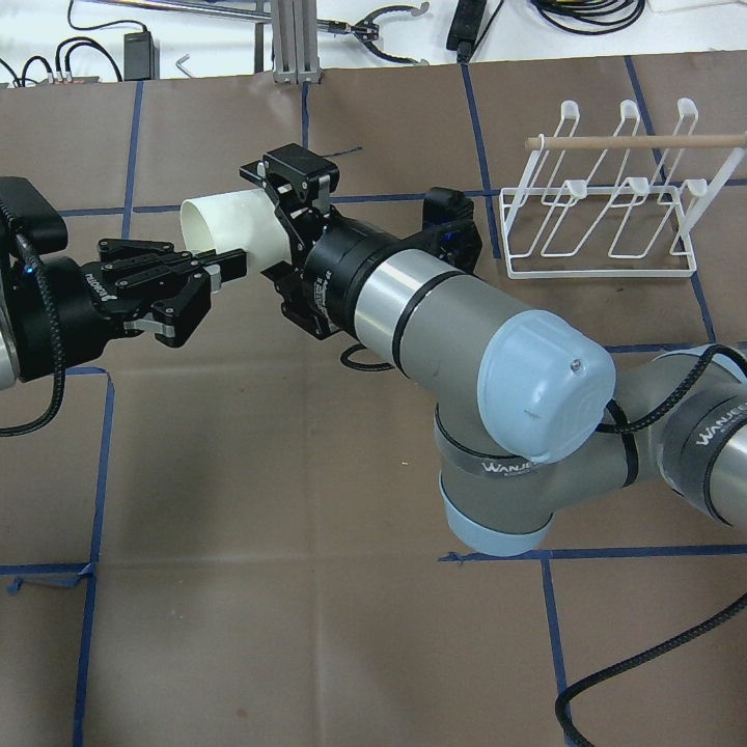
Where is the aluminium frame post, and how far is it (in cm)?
(295, 56), 102.7 cm
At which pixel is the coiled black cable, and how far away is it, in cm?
(581, 17), 120.6 cm
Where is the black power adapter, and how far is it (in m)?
(139, 51), 1.216 m
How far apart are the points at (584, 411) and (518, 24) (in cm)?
103.3
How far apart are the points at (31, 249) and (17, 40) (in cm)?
104.1
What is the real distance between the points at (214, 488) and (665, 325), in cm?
57.5
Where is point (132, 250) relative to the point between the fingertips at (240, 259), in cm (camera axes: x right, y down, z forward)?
-8.0, -0.5, -1.5
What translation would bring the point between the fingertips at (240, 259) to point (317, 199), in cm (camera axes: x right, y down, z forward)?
5.9, -3.6, -4.5
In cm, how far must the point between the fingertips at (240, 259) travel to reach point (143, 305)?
10.2
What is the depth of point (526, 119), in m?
1.02
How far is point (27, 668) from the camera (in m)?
0.76
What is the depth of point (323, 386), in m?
0.87
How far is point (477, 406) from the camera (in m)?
0.40
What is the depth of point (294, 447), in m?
0.84
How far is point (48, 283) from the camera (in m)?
0.47
